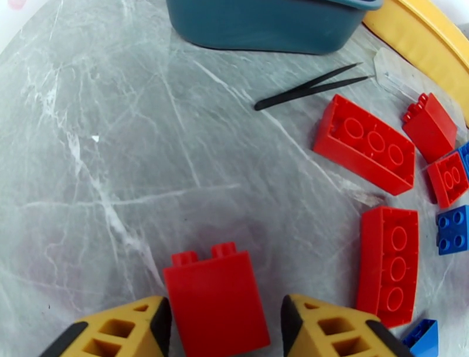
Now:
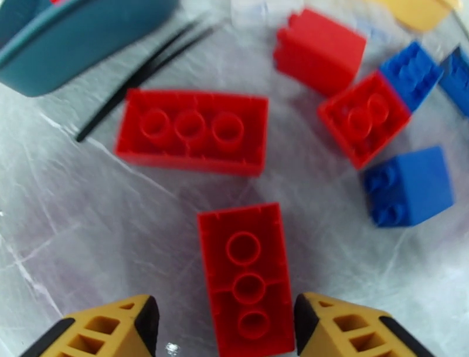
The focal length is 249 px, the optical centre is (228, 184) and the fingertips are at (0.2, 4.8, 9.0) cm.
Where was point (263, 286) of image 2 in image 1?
[404, 269]
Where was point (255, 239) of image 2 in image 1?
[405, 233]
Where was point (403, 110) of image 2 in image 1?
[466, 181]
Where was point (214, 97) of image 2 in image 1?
[389, 129]
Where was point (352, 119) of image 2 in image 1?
[445, 176]
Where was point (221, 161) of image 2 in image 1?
[395, 174]
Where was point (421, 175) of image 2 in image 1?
out of view
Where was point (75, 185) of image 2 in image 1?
[242, 146]
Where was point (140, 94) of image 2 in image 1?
[344, 101]
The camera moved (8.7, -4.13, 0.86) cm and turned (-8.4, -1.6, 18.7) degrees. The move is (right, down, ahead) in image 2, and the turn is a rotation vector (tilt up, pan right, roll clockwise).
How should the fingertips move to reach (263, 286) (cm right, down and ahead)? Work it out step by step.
Same point in image 1: (404, 269)
Lens distortion: too large to triangulate
Estimated depth ≈ 8.7 cm
Right of the camera ≈ 1.4 cm
Down from the camera ≈ 3.8 cm
From the fingertips = (right, down, depth) − fingertips = (1.4, 3.8, 8.7) − (0.2, 4.8, 9.0) = (1.2, -1.0, -0.3) cm
Would closing now pinch that exact spot? maybe
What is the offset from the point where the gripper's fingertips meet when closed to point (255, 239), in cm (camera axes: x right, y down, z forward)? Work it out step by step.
Same point in image 1: (405, 233)
Lens distortion: too large to triangulate
Estimated depth ≈ 9.1 cm
Right of the camera = (x − centre x) × depth / focal length = (255 − 228) × 9.1 / 249 = 1.0 cm
Down from the camera = (y − centre y) × depth / focal length = (239 − 184) × 9.1 / 249 = 2.0 cm
From the fingertips = (right, down, depth) − fingertips = (1.0, 2.0, 9.1) − (0.2, 4.8, 9.0) = (0.8, -2.8, 0.1) cm
Would closing now pinch that exact spot? no
